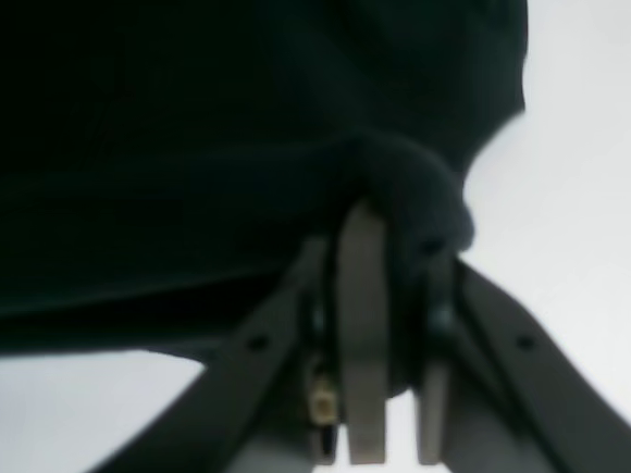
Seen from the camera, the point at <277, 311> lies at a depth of 9.3 cm.
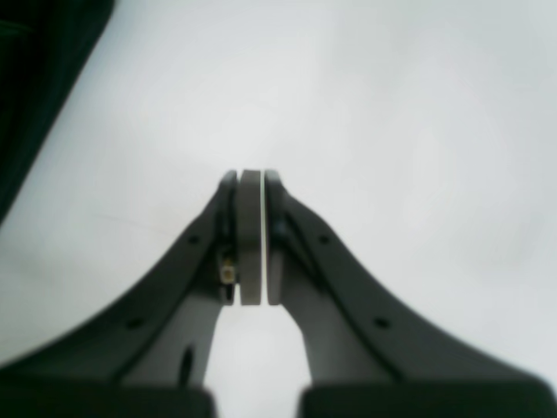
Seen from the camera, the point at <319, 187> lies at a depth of 22.9 cm.
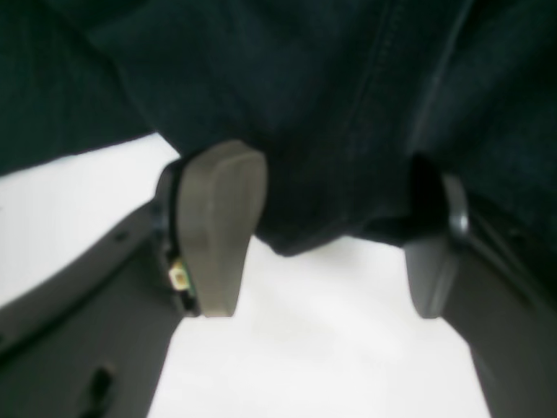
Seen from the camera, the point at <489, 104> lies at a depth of 10.3 cm.
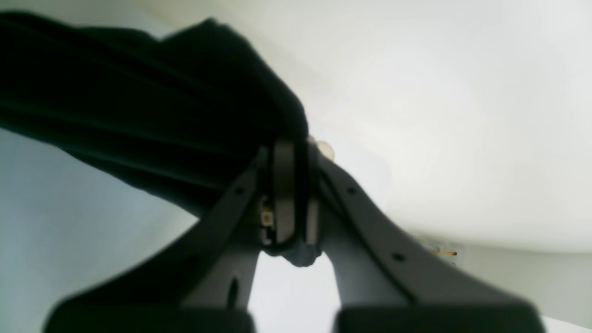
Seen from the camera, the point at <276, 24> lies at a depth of 49.0 cm.
